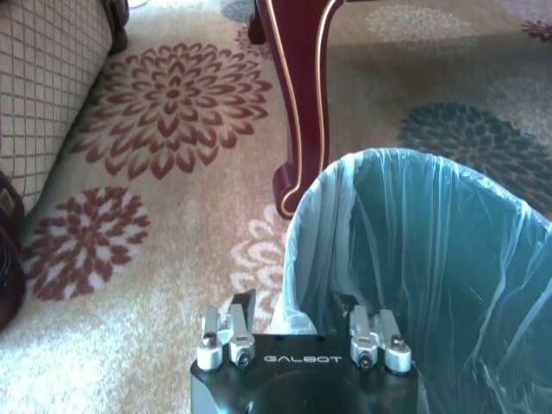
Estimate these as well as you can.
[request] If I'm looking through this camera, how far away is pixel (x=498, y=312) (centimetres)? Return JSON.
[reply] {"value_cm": 22.7}
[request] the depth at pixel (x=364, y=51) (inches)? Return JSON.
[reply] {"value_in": 41.3}
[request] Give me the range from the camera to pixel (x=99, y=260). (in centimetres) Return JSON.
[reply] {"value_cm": 51.9}
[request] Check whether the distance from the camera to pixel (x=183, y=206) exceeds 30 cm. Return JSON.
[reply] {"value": true}
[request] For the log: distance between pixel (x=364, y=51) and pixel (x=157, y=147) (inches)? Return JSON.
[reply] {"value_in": 30.8}
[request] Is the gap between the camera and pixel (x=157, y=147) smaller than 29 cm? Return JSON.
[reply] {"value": false}
